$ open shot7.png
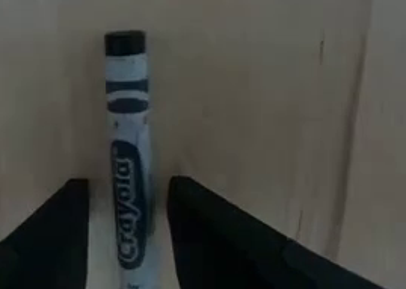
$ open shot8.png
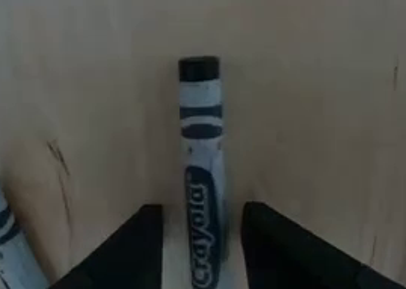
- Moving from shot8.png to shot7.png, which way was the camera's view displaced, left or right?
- right
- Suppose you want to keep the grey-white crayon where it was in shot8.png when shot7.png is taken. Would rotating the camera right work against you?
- yes
